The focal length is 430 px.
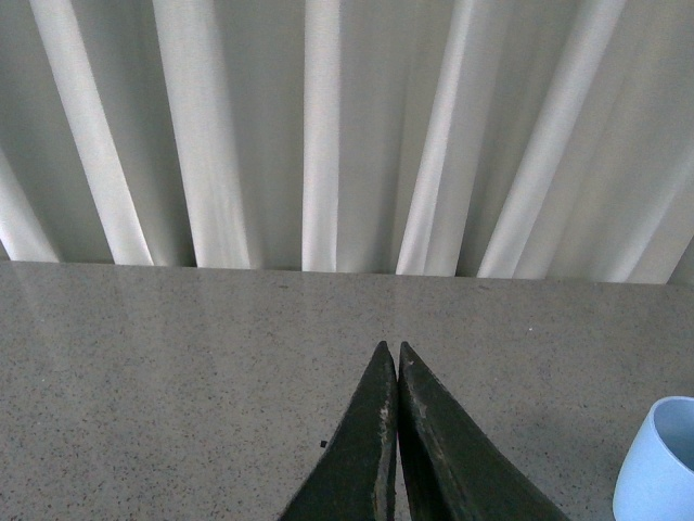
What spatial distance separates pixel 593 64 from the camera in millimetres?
455

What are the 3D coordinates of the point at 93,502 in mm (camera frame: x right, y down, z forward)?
(-200, 185, 338)

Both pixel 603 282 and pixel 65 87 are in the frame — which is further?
pixel 603 282

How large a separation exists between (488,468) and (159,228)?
621 mm

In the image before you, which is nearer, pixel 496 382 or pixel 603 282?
pixel 496 382

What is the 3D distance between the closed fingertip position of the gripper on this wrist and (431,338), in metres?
0.435

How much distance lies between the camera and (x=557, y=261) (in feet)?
2.099

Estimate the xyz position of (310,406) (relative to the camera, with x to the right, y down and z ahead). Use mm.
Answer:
(-36, 137, 427)

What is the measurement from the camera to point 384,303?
0.580 m

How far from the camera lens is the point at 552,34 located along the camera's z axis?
470 mm

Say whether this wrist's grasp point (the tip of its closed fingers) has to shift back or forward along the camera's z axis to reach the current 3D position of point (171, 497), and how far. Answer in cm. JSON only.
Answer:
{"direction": "forward", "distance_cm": 24.2}

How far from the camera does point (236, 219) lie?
58.3cm

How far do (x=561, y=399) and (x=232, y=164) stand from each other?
1.506 feet

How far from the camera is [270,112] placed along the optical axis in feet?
1.748

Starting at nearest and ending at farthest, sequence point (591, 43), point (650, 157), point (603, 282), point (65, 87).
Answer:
point (591, 43) → point (65, 87) → point (650, 157) → point (603, 282)

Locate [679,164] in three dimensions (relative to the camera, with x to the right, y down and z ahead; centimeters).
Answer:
(41.4, -12.8, 53.3)

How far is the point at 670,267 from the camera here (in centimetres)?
62.4

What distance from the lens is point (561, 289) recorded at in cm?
62.5

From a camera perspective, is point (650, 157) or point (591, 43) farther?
point (650, 157)

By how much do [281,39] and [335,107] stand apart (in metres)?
0.097

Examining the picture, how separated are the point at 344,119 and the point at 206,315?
292 mm

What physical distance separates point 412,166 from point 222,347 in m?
0.323

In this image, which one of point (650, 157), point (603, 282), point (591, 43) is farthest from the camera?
point (603, 282)

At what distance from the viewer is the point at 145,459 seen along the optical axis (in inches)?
14.56

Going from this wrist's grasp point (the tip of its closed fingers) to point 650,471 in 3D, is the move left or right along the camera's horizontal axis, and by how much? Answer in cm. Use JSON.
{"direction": "right", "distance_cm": 19.7}

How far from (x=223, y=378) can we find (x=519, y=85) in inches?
18.58

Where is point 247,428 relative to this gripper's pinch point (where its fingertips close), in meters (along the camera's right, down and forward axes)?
(-0.101, 0.128, 0.300)
